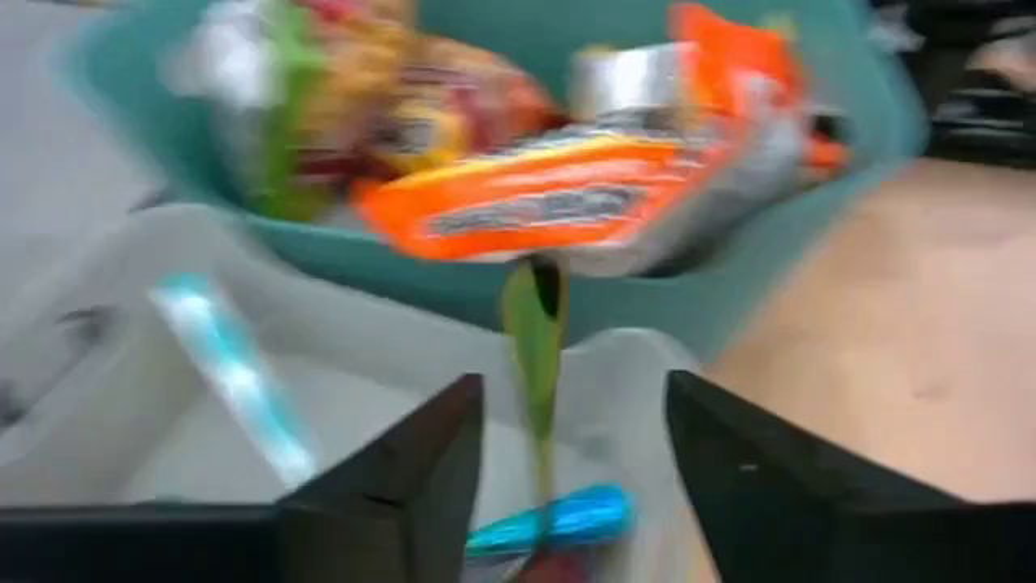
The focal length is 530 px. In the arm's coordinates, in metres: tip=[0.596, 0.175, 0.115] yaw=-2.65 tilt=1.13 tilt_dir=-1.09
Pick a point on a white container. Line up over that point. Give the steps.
White container: pixel (127, 436)
Where the gripper would land: (551, 531)
Error right in the image ≈ -0.160 m
Error up in the image ≈ 0.038 m
Image right, in the arm's axes = (cos(yaw), sin(yaw)) = (cos(-2.65), sin(-2.65)) = (-0.882, -0.472)
Image up, in the arm's axes = (-sin(yaw), cos(yaw)) = (0.472, -0.882)
Move = error right · image right + error up · image up = -0.160 · (-0.882, -0.472) + 0.038 · (0.472, -0.882) = (0.159, 0.042) m
Goal = tip + move = (0.596, 0.175) + (0.159, 0.042) = (0.755, 0.217) m
Distance to move = √(0.159² + 0.042²) = 0.164 m
Lined up before moving (within 0.02 m)? 0.164 ≥ 0.02, so no
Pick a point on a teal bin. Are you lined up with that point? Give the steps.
Teal bin: pixel (696, 305)
Where the gripper would land: (551, 531)
Error right in the image ≈ 0.048 m
Error up in the image ≈ 0.056 m
Image right, in the arm's axes = (cos(yaw), sin(yaw)) = (cos(-2.65), sin(-2.65)) = (-0.882, -0.472)
Image up, in the arm's axes = (-sin(yaw), cos(yaw)) = (0.472, -0.882)
Move = error right · image right + error up · image up = 0.048 · (-0.882, -0.472) + 0.056 · (0.472, -0.882) = (-0.016, -0.072) m
Goal = tip + move = (0.596, 0.175) + (-0.016, -0.072) = (0.580, 0.103) m
Distance to move = √((-0.016)² + (-0.072)²) = 0.074 m
Lined up (within 0.02 m)? 0.074 ≥ 0.02, so no
